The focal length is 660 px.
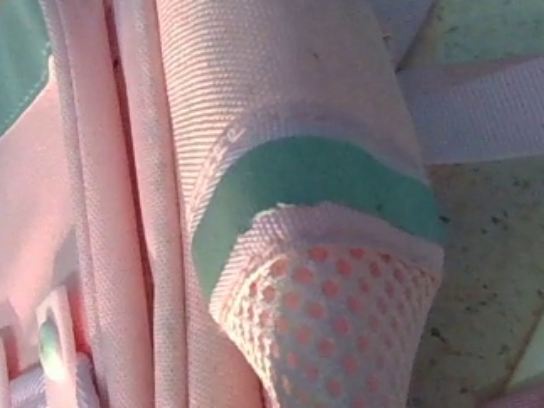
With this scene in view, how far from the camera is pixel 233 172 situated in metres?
0.09

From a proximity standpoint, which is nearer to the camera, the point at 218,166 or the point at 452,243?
the point at 218,166

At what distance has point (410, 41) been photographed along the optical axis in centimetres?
22.9

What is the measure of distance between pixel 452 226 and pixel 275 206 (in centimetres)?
13.1

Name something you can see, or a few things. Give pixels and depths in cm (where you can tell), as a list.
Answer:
- bag (154,191): 13.3 cm
- mesh pocket (330,343)

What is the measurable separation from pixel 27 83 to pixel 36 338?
6.6 centimetres

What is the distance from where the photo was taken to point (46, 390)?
16.0 cm

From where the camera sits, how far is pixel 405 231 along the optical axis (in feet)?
0.29

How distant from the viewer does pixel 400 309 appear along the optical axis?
83 millimetres

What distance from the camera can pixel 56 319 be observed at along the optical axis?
0.512 ft

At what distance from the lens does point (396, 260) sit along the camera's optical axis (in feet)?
0.28

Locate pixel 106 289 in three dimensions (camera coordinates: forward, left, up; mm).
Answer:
(138, 33, -18)

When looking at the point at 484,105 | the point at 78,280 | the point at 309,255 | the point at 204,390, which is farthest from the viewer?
the point at 484,105

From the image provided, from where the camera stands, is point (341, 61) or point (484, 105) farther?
point (484, 105)

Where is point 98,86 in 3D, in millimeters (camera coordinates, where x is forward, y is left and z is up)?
(147, 36, 24)

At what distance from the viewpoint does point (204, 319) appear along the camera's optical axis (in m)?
0.12

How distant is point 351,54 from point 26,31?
0.332 ft
